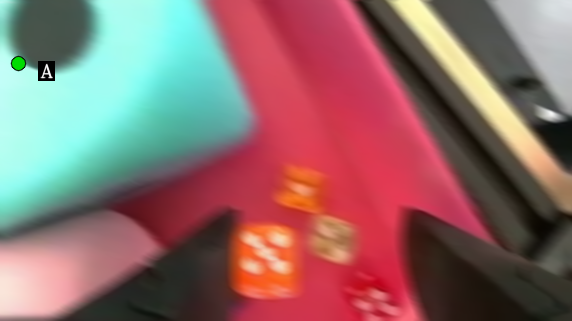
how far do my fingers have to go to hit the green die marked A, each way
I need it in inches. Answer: Left: 2.3 inches, up: 1.7 inches, back: 0.6 inches
